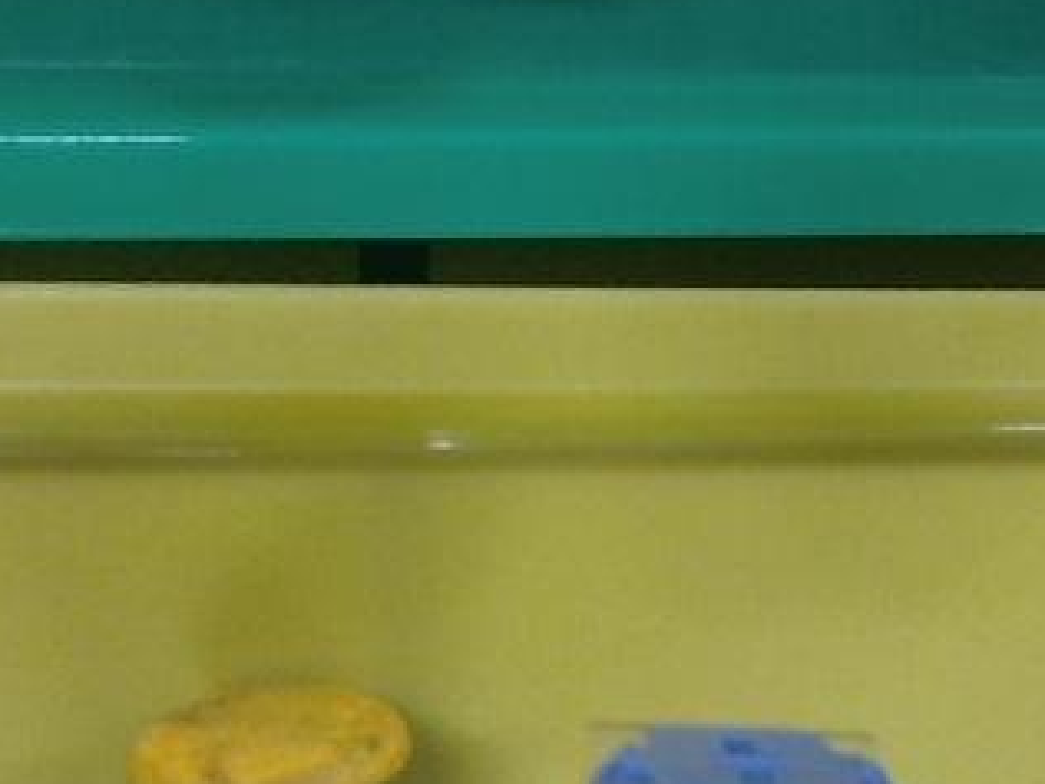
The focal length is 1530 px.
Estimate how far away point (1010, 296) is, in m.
0.21
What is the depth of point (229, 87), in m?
0.21
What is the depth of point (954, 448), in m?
0.24
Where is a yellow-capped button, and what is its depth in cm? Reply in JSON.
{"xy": [269, 755], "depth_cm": 20.5}
